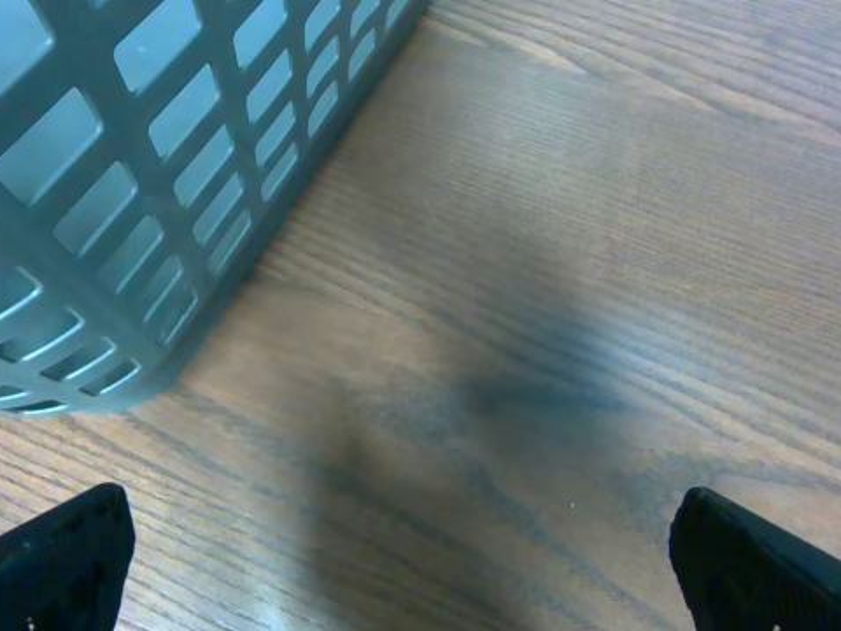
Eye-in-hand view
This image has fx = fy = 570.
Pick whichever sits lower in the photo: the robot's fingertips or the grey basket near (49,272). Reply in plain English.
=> The robot's fingertips are lower in the photo.
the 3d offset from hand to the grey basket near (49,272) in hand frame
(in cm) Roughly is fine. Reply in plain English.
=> 8 cm to the left, 3 cm up and 5 cm forward in the hand's frame.
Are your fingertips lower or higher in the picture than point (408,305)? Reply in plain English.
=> In the picture, the fingertips appear lower than point (408,305).
